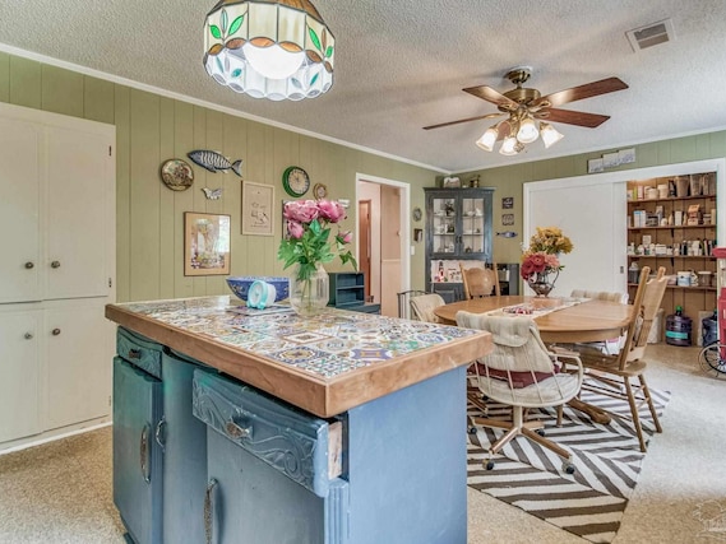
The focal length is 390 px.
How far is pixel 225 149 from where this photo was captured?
3409 millimetres

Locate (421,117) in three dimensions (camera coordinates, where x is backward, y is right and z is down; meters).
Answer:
(-3.72, 0.55, -1.47)

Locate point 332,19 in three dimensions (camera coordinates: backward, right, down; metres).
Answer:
(-2.14, -0.17, -1.39)

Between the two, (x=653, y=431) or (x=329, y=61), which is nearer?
(x=329, y=61)

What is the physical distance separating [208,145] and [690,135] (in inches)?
196

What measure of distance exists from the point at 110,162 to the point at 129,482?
2235 millimetres

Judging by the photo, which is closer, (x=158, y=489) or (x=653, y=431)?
(x=158, y=489)

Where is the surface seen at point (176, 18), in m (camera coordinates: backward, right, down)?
(-2.12, -1.02, -1.39)

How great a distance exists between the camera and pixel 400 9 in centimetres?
207

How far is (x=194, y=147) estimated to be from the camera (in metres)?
3.21

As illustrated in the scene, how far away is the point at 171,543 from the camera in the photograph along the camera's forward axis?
3.98ft

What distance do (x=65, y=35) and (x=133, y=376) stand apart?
2.18 metres

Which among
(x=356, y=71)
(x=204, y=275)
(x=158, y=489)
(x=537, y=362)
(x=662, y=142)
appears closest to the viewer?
(x=158, y=489)

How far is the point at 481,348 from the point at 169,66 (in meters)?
2.81

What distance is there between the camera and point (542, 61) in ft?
8.68

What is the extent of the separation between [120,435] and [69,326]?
150 cm

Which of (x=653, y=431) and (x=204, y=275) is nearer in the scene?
(x=653, y=431)

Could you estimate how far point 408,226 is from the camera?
5493 mm

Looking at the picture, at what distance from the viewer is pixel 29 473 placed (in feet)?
6.85

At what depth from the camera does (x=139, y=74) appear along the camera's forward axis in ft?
9.00

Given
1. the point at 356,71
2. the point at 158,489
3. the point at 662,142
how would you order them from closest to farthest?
1. the point at 158,489
2. the point at 356,71
3. the point at 662,142

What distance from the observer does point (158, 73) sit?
8.96 ft

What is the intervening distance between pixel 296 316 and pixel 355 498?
761 millimetres
